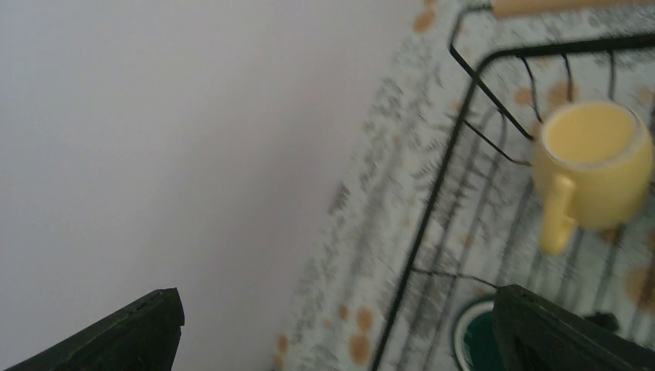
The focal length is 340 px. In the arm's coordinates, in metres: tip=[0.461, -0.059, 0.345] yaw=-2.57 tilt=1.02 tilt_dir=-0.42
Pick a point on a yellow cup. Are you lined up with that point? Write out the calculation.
Yellow cup: pixel (593, 165)
Going straight down, the gripper lands at: (563, 305)
Gap right in the picture ~ 0.060 m
Gap up in the picture ~ 0.088 m
Picture right, in the arm's axes = (cos(yaw), sin(yaw)) = (cos(-2.57), sin(-2.57)) = (-0.841, -0.541)
Picture up, in the arm's axes = (-sin(yaw), cos(yaw)) = (0.541, -0.841)
Move = gap right * picture right + gap up * picture up = 0.060 * (-0.841, -0.541) + 0.088 * (0.541, -0.841) = (-0.003, -0.106) m
Goal = tip + move = (0.461, -0.059) + (-0.003, -0.106) = (0.458, -0.165) m
Distance to move = sqrt((-0.003)**2 + (-0.106)**2) = 0.106 m
Lined up (within 0.02 m)? 0.106 >= 0.02, so no
